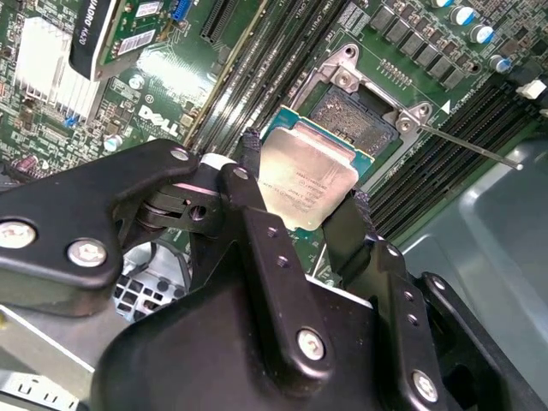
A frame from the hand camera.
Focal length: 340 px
* **pixel (166, 112) distance from viewpoint:** 21.0 cm.
* **straight-line distance the cpu at (310, 163) to pixel (474, 304):** 12.3 cm.
* **camera-nearest of the cpu at (310, 163) and pixel (474, 304):** The cpu at (310, 163).
* **less depth (pixel (98, 231) vs pixel (410, 87)):** Pixel (98, 231).
* **pixel (247, 233) or pixel (456, 110) nearer camera:** Pixel (247, 233).
* **sensor-to-pixel (102, 123) distance:** 21.6 cm.
* **true distance pixel (456, 110) to pixel (247, 233):** 17.2 cm.
